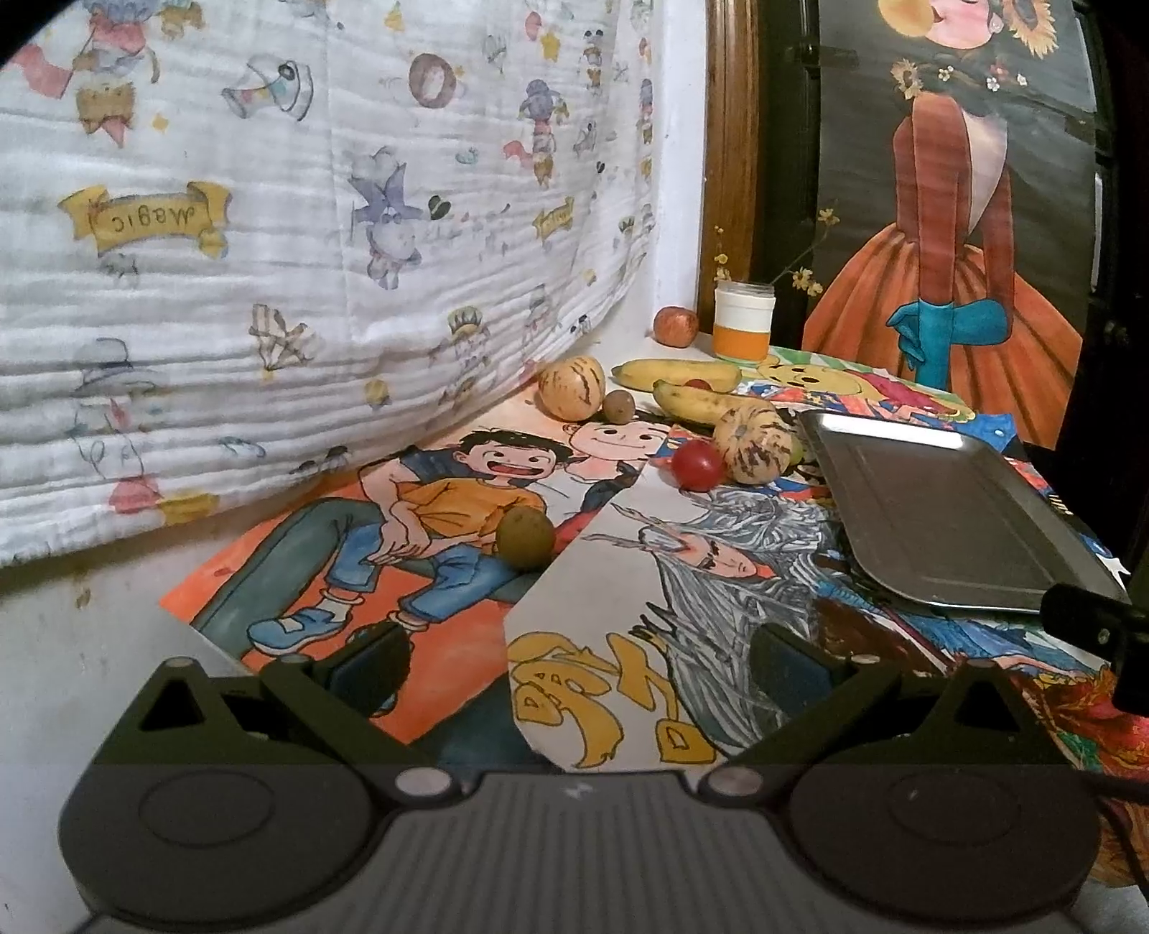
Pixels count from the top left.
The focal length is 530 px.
Q: Hey, how wide's the red tomato @ x=696, y=465?
A: About 3.2 cm
Q: How much is the distance from the red tomato @ x=696, y=465 to the printed white cloth @ x=293, y=235?
A: About 25.1 cm
Q: Does the red tomato @ x=696, y=465 or the printed white cloth @ x=293, y=235 sit farther from the camera?
A: The red tomato
